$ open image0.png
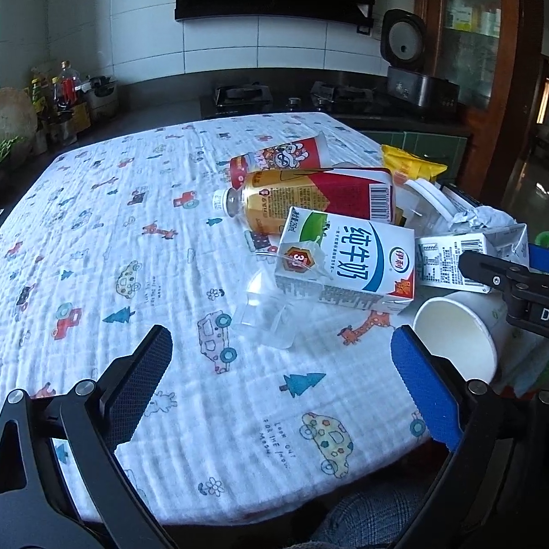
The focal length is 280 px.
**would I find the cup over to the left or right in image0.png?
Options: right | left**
right

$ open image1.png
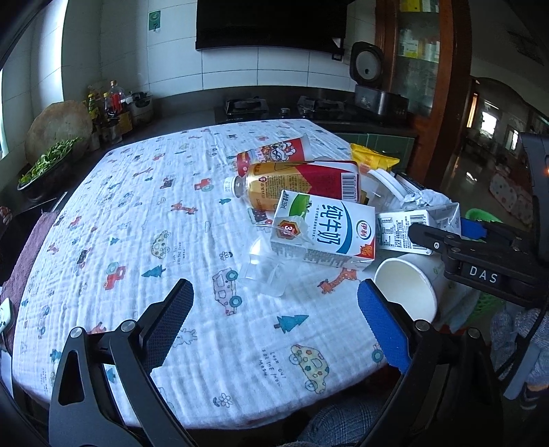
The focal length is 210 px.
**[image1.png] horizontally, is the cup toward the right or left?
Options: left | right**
right

